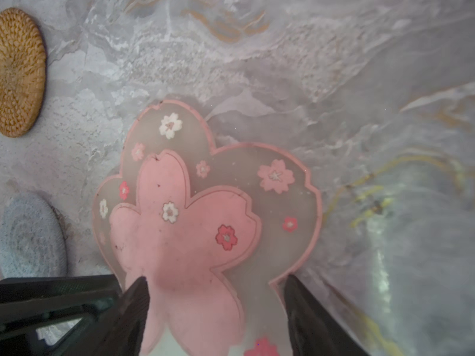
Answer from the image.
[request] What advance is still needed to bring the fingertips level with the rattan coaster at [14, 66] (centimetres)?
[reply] 14.4
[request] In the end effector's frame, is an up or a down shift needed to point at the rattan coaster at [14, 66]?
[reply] up
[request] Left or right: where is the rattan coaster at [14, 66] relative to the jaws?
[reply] left
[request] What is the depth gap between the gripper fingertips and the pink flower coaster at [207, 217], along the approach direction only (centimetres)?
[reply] 2.5
